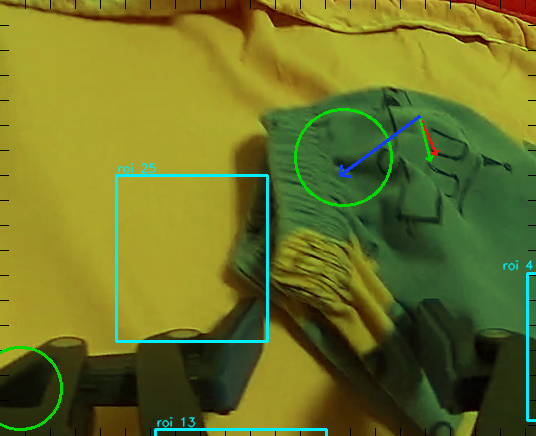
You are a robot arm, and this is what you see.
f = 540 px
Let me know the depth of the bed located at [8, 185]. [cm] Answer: 19.8
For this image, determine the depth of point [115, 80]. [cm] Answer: 25.5
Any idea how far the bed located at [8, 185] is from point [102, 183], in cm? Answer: 3.9
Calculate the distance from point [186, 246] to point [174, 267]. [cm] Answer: 1.1
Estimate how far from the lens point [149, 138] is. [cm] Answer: 23.4
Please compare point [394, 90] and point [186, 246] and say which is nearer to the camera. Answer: point [186, 246]
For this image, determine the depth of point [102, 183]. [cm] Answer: 20.9
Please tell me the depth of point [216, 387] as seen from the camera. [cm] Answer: 10.0
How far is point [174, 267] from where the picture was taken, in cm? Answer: 18.9
